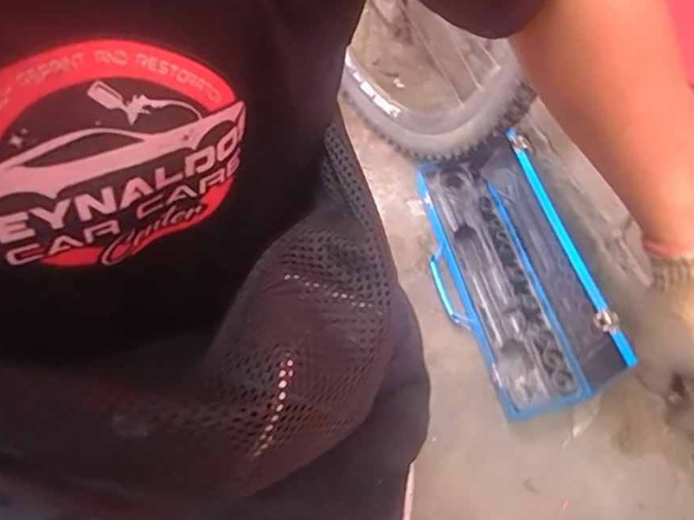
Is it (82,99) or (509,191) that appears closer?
(82,99)

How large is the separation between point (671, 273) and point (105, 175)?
0.338 meters

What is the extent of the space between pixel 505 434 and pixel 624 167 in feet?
1.511

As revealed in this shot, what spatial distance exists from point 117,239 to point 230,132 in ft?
0.155

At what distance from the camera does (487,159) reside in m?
0.838

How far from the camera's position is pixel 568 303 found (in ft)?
2.319

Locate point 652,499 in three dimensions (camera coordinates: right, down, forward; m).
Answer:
(0.370, 0.291, 0.614)

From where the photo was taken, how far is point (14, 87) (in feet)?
0.436

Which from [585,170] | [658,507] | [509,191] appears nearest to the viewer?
[658,507]

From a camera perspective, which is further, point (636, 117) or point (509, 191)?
point (509, 191)

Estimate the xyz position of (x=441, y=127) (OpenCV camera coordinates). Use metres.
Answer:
(0.140, -0.192, 0.785)

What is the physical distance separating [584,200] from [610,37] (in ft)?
1.559

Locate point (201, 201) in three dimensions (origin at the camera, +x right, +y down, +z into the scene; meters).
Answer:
(-0.046, -0.019, 0.186)

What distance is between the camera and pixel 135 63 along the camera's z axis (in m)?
0.140

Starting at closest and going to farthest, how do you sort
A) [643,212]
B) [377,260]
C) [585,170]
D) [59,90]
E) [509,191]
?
[59,90]
[377,260]
[643,212]
[585,170]
[509,191]

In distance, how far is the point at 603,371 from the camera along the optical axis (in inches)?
25.59

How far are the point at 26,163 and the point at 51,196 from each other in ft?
0.037

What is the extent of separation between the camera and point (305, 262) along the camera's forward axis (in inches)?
8.60

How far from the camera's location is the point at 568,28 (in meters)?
0.304

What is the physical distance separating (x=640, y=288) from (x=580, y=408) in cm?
17.6

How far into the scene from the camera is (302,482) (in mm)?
320

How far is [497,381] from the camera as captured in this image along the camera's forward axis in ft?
2.272

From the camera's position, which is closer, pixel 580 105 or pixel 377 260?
pixel 377 260
